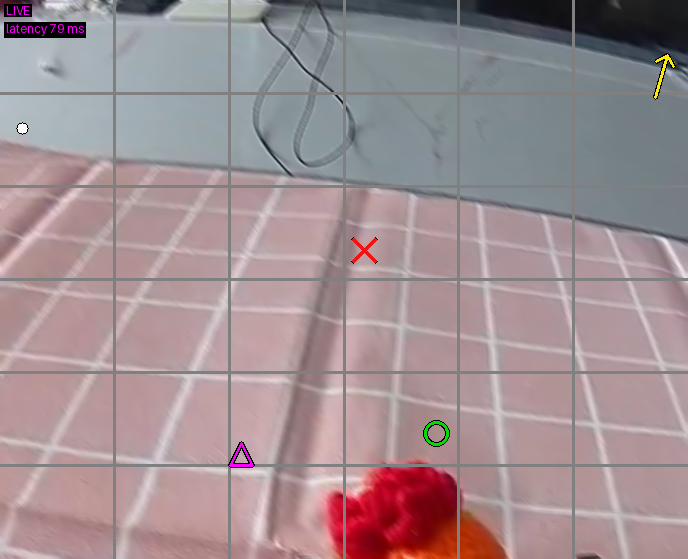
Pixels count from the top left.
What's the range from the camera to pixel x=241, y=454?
0.24 m
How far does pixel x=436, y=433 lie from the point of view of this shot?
0.25 m
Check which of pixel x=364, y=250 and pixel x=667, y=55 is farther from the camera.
Pixel x=667, y=55
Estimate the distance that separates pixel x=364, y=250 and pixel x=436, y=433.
0.13 m
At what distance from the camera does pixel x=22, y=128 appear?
1.49 m
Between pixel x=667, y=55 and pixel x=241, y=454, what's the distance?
1.55 m
